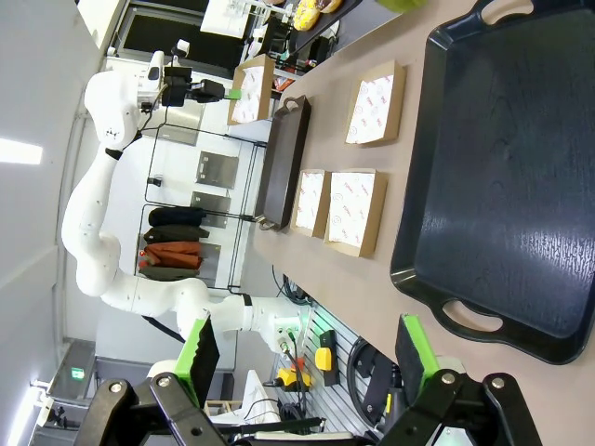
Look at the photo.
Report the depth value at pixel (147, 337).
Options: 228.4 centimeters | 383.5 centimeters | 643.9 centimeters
383.5 centimeters
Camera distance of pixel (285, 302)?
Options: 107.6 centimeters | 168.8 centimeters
107.6 centimeters
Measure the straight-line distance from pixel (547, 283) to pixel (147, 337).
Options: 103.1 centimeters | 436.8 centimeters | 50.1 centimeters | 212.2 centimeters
436.8 centimeters
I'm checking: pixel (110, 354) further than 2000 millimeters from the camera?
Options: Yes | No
Yes
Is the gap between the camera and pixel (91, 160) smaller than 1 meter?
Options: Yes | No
No
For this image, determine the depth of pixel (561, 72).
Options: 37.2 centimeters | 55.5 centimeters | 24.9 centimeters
24.9 centimeters
